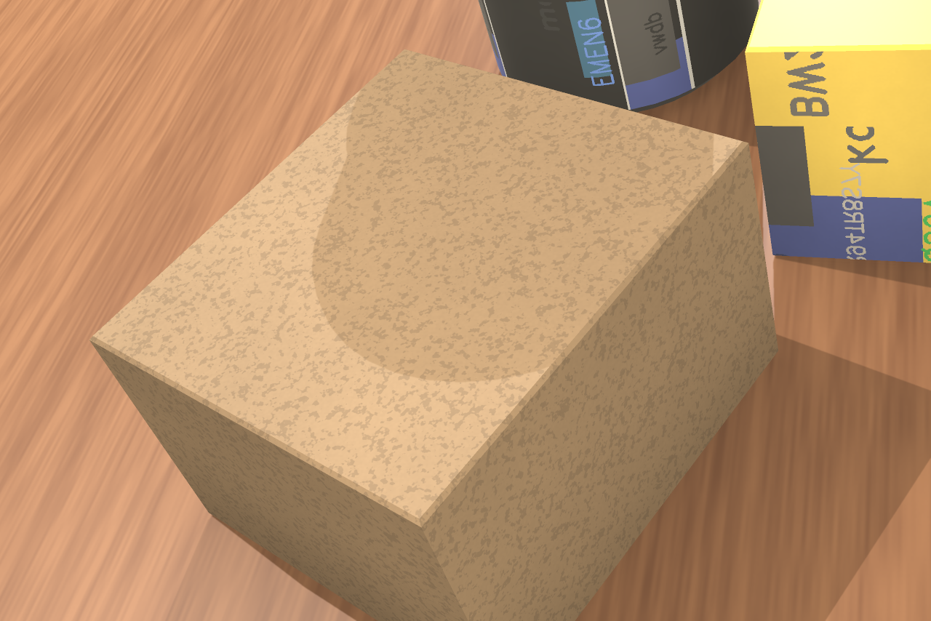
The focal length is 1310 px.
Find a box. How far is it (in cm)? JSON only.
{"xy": [458, 342], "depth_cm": 23.5}
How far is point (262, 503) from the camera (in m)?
0.266
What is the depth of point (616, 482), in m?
0.255
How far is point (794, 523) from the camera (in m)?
0.264
